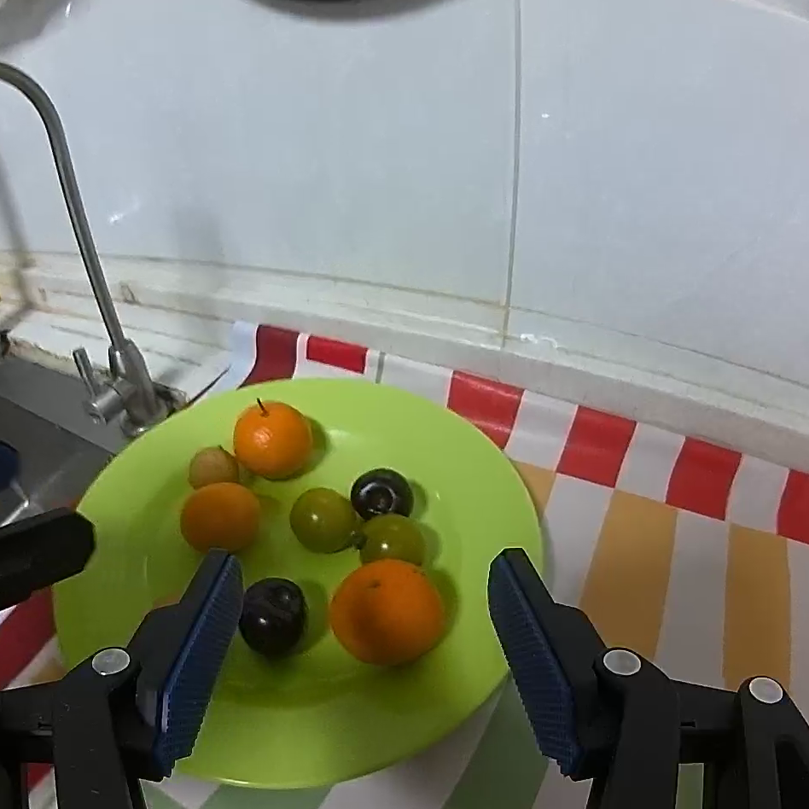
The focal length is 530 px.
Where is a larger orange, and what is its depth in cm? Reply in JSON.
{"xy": [383, 611], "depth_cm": 16.9}
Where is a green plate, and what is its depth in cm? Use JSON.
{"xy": [307, 718], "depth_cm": 16.4}
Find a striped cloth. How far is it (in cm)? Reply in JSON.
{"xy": [724, 564], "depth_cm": 20.5}
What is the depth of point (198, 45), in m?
0.249
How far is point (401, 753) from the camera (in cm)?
14.5
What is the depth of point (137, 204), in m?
0.355
